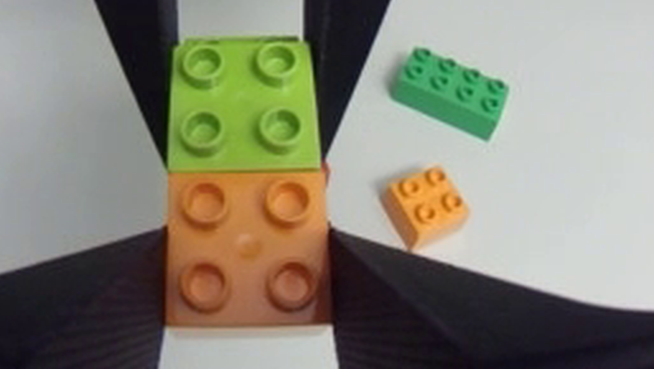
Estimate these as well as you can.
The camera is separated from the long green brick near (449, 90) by 12.8 inches.
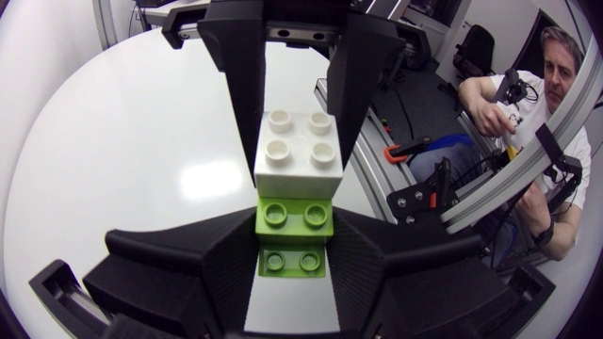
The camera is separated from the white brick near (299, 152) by 3.0 inches.
